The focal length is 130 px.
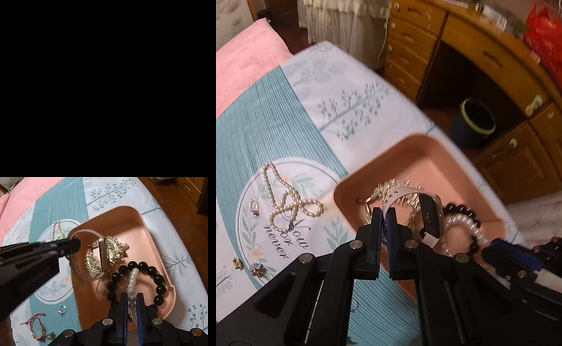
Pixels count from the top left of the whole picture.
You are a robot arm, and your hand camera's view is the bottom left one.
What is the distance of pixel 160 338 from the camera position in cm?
6.2

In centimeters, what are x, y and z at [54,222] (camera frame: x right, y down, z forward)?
(-14.2, -10.6, 32.6)

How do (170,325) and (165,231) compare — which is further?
(165,231)

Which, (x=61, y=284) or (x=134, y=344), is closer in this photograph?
(x=134, y=344)

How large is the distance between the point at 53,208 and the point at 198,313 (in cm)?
44.3

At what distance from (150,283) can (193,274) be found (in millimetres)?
70

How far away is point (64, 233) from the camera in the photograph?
294 millimetres

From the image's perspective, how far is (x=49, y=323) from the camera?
0.25 m

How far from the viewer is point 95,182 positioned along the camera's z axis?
31.1 cm

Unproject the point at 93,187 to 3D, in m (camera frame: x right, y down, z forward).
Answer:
(-0.037, -0.199, 0.306)

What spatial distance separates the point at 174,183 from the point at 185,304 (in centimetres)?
125.0

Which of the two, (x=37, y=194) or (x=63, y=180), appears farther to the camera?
(x=37, y=194)

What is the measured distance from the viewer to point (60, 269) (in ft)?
0.88

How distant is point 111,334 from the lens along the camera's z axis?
72mm

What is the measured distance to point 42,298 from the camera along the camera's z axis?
273mm

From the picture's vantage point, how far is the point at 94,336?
2.62 inches
